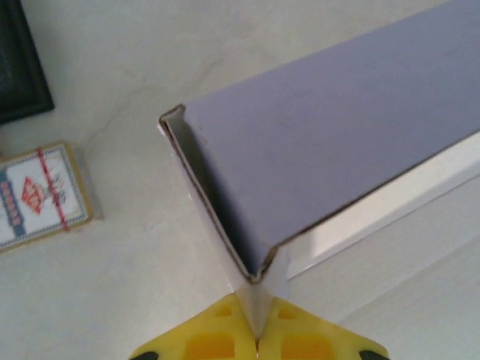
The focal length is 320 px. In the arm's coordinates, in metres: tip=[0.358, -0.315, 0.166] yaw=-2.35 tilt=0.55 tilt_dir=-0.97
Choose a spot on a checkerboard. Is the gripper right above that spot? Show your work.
Checkerboard: at (20, 65)
Going straight down, the gripper lands at: (234, 261)
Gap right in the image ≈ -0.141 m
Gap up in the image ≈ 0.131 m
Image right, in the arm's axes = (cos(yaw), sin(yaw)) = (cos(-2.35), sin(-2.35)) = (-0.703, -0.711)
Image up, in the arm's axes = (-sin(yaw), cos(yaw)) = (0.711, -0.703)
Move = gap right × image right + gap up × image up = -0.141 × (-0.703, -0.711) + 0.131 × (0.711, -0.703) = (0.192, 0.008) m
Goal = tip + move = (0.358, -0.315) + (0.192, 0.008) = (0.550, -0.307) m
Length of the move = √(0.192² + 0.008²) = 0.192 m
Lined up (within 0.02 m)? 0.192 ≥ 0.02, so no
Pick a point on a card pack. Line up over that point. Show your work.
Card pack: at (37, 194)
Going straight down, the gripper lands at: (234, 261)
Gap right in the image ≈ -0.130 m
Gap up in the image ≈ 0.047 m
Image right, in the arm's axes = (cos(yaw), sin(yaw)) = (cos(-2.35), sin(-2.35)) = (-0.703, -0.711)
Image up, in the arm's axes = (-sin(yaw), cos(yaw)) = (0.711, -0.703)
Move = gap right × image right + gap up × image up = -0.130 × (-0.703, -0.711) + 0.047 × (0.711, -0.703) = (0.125, 0.059) m
Goal = tip + move = (0.358, -0.315) + (0.125, 0.059) = (0.483, -0.256) m
Length of the move = √(0.125² + 0.059²) = 0.138 m
Already lined up (within 0.02 m)? 0.138 ≥ 0.02, so no
